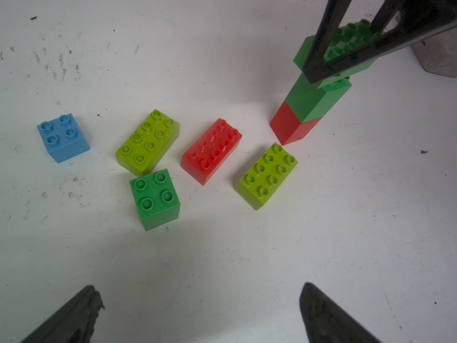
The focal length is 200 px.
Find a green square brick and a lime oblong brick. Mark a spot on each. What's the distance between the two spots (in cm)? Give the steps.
Green square brick: pixel (153, 190), depth ≈ 15.9 cm
Lime oblong brick: pixel (143, 149), depth ≈ 19.5 cm
Offset in the image plane ≈ 3.9 cm
Depth offset = 19.5 − 15.9 = 3.6 cm
Total distance = √(offset in the image plane² + depth offset²) = √(3.9² + 3.6²) = 5.3 cm
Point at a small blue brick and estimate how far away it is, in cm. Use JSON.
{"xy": [60, 133], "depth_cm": 18.8}
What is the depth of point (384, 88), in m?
0.31
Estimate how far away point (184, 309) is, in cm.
16.3
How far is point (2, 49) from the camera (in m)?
0.24
